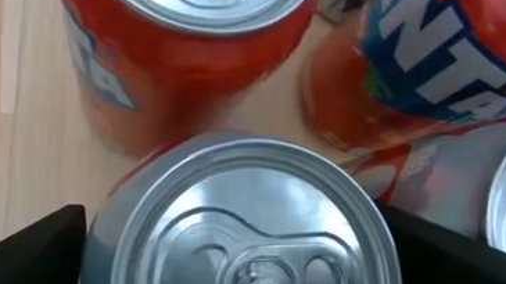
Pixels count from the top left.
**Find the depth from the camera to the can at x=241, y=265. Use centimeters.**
The camera is 8.0 centimeters from the can at x=241, y=265.

